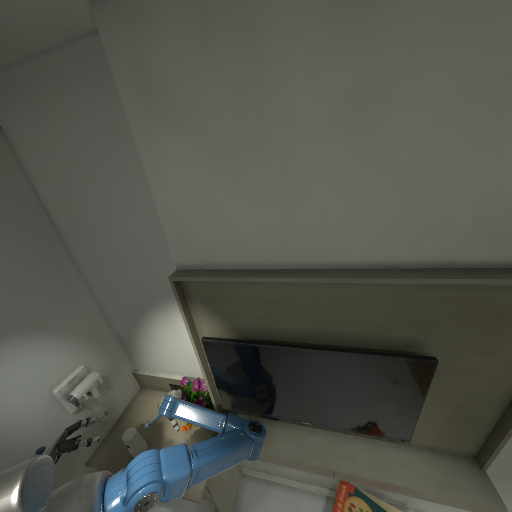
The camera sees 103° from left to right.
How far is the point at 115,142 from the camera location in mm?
811

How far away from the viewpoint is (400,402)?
79.3 centimetres

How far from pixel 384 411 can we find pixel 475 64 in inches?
44.58

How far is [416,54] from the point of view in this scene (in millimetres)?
450

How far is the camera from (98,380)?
3.835 feet

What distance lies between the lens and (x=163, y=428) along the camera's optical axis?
1.313m

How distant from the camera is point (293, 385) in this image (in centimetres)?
89.2

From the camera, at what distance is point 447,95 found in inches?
18.39

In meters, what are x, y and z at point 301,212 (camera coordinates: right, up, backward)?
(0.147, 0.141, -0.653)

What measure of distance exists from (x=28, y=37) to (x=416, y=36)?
113.0cm

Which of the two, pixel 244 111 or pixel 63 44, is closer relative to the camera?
pixel 244 111

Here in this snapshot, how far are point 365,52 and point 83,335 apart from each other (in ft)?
5.748

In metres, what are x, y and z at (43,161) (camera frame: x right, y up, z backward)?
(-0.973, 0.433, -0.924)

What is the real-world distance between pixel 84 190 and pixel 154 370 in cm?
127.9

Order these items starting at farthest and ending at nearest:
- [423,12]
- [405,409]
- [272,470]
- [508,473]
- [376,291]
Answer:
[272,470] → [508,473] → [405,409] → [376,291] → [423,12]

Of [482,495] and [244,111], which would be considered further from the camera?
[482,495]

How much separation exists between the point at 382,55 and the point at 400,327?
0.801 m

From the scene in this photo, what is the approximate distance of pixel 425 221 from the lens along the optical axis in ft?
1.925

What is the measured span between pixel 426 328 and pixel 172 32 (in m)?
1.186

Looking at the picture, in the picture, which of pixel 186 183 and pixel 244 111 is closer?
pixel 244 111

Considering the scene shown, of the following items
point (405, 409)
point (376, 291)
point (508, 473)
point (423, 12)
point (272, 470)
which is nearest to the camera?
point (423, 12)

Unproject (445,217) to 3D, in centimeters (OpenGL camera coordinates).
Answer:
(53.7, 10.9, -57.2)

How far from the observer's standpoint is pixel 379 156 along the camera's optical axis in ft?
1.787
